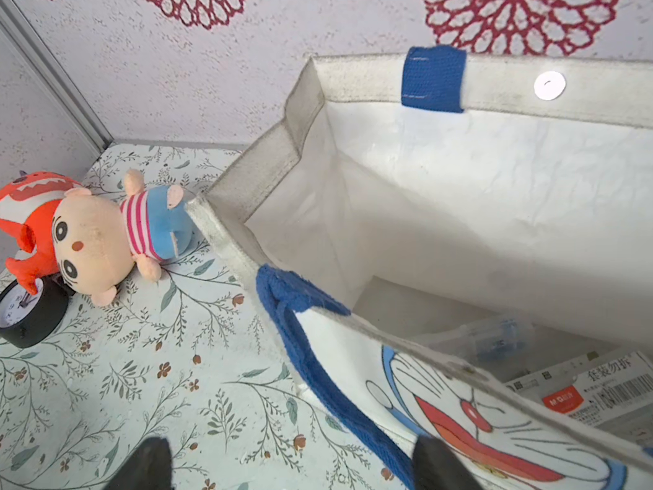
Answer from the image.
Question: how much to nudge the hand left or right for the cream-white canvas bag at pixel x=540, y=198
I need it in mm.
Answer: Right: 147 mm.

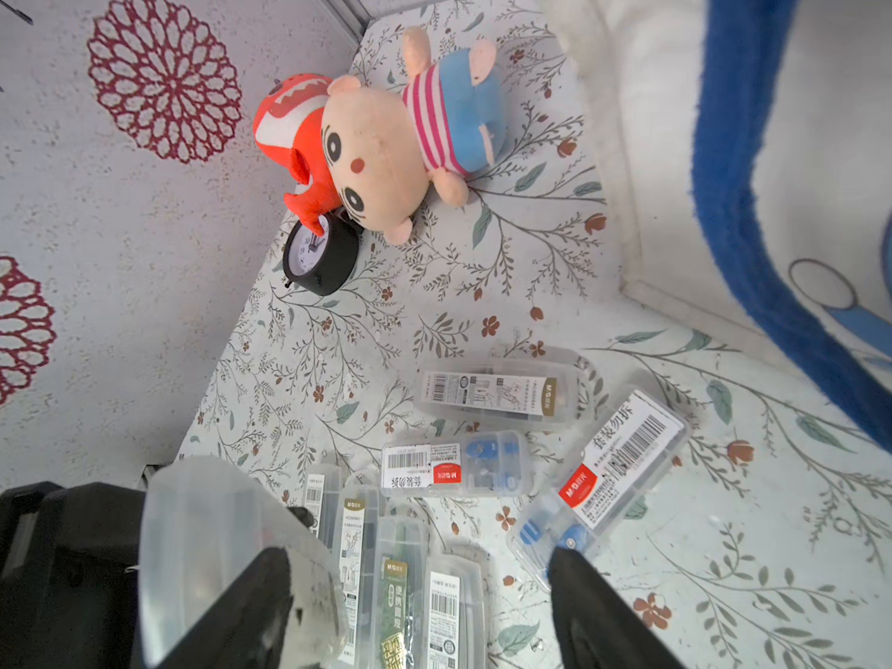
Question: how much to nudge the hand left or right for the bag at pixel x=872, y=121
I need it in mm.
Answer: Right: 107 mm.

